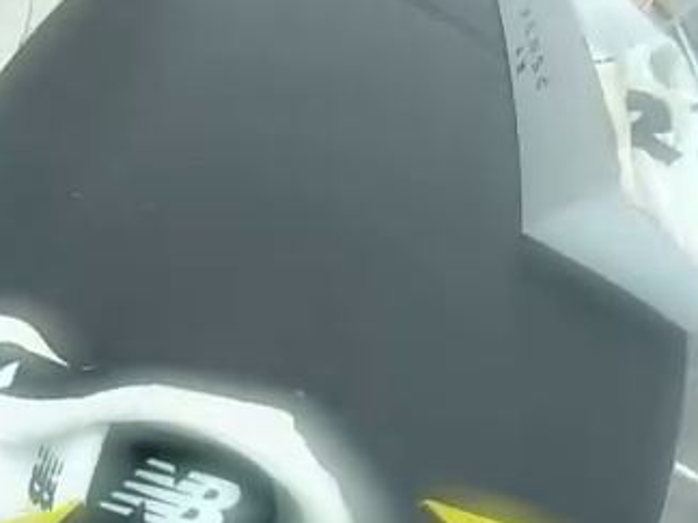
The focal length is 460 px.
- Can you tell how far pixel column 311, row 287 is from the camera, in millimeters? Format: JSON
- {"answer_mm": 265}
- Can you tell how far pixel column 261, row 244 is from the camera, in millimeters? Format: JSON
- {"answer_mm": 261}
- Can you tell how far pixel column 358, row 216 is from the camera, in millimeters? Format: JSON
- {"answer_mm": 291}
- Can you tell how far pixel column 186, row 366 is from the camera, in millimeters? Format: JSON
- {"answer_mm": 225}
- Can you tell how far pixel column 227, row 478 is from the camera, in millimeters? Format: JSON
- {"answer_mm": 180}
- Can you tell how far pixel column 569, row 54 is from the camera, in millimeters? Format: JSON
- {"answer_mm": 326}
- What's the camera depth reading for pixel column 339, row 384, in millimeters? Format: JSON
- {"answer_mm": 254}
